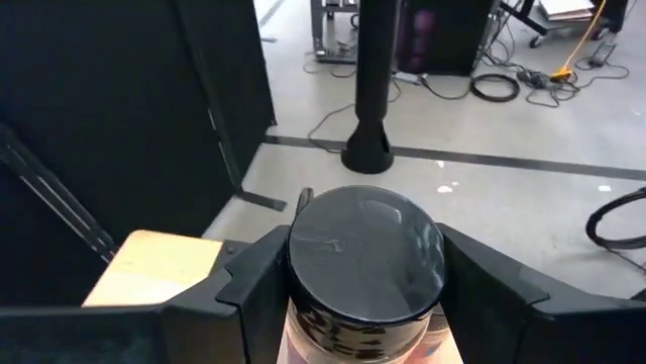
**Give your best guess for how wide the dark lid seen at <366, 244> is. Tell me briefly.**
Around 4.2 centimeters across.

